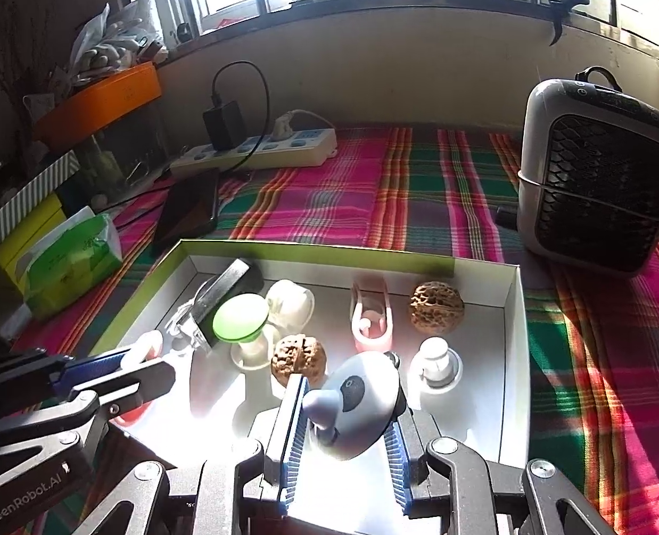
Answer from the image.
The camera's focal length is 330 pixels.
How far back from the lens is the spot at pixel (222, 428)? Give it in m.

About 0.16 meters.

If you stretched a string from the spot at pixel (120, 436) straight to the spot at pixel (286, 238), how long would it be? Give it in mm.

About 201 millimeters apart.

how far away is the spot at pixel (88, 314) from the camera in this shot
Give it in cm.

About 26 centimeters from the camera.

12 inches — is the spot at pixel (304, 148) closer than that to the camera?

No.

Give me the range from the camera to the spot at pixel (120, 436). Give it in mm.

The spot at pixel (120, 436) sits about 158 millimeters away.

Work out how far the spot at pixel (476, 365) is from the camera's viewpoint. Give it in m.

Estimated at 0.16 meters.

